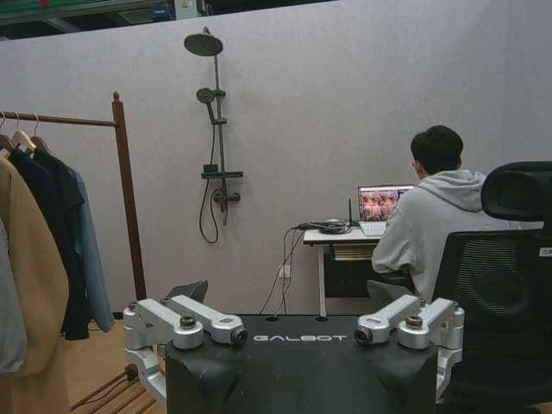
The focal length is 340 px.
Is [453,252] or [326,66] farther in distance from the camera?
[326,66]

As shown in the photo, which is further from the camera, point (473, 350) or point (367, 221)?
point (367, 221)

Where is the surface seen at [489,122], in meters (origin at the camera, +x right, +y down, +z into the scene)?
(1.377, -0.549, 2.122)

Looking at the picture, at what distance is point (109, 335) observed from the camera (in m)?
2.434

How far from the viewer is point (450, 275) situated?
3.283 ft

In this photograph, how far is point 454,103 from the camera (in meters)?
2.135

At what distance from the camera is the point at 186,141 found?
241.8 centimetres

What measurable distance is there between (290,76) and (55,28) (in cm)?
447.5

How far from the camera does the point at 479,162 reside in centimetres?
216.3

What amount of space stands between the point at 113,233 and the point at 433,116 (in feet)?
8.017

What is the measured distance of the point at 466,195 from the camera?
3.944 feet

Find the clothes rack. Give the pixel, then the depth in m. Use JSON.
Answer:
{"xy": [130, 208], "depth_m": 1.662}

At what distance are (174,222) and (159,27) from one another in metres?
1.368

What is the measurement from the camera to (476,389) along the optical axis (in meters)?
1.131

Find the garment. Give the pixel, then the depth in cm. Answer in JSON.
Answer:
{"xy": [94, 258], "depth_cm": 126.3}

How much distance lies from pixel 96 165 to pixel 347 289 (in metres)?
2.044

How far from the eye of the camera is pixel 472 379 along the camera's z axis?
3.850 ft

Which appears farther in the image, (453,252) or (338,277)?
(338,277)

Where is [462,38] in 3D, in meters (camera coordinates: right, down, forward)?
(1.182, -1.063, 2.076)
